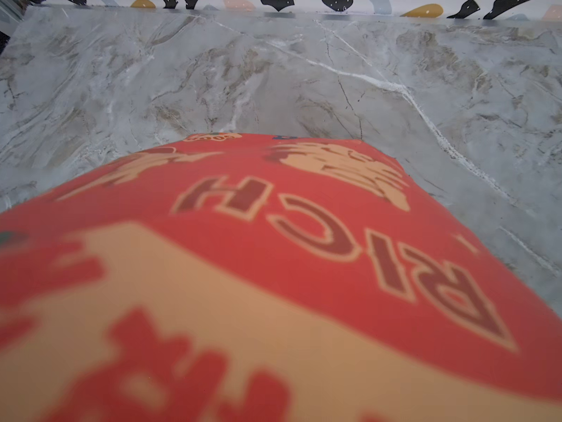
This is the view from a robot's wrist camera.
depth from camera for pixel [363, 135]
11.9 in
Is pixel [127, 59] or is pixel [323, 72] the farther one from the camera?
pixel [127, 59]
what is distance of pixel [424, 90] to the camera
12.1 in
